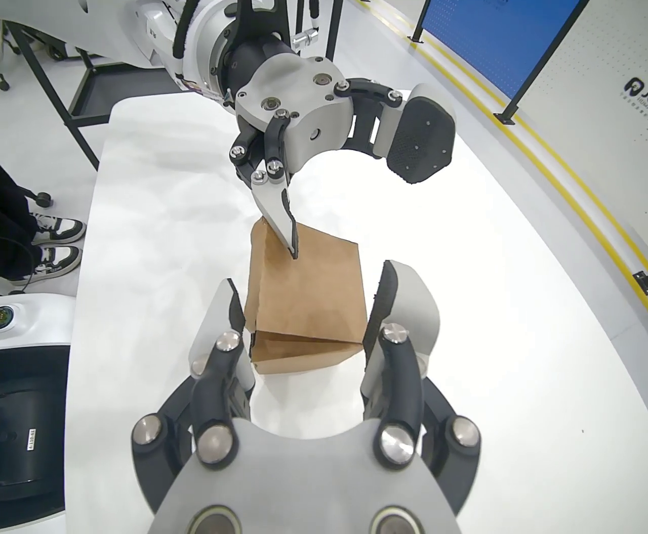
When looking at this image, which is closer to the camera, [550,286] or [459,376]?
[459,376]

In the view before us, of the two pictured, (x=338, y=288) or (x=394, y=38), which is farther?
(x=394, y=38)

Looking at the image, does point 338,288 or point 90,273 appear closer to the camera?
point 338,288

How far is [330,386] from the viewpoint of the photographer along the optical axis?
0.23m

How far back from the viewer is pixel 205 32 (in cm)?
16.5

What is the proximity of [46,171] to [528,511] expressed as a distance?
65.11 inches

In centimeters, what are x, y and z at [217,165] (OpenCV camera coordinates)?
(-13.1, -13.9, 34.3)

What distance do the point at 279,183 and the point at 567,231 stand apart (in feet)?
6.15

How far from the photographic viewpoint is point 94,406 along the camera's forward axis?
0.20 metres

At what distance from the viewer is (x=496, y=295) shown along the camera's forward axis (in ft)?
0.97

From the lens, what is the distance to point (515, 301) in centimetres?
29.3

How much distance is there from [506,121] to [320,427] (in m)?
2.44

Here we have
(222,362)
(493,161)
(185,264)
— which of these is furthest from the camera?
(493,161)

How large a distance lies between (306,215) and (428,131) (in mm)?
193

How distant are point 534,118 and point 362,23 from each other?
1.96m

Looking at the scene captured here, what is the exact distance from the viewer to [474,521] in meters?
0.19

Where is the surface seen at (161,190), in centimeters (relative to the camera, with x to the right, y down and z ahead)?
(-19.1, -9.4, 31.1)

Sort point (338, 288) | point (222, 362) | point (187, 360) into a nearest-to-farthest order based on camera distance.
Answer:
point (222, 362) → point (338, 288) → point (187, 360)

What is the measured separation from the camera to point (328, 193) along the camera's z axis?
0.34 m

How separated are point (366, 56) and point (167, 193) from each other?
2.40m

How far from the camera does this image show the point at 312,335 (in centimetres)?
14.5

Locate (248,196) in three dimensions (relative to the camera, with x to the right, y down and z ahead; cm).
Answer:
(-8.3, -8.8, 32.3)

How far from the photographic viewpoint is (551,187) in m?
1.45
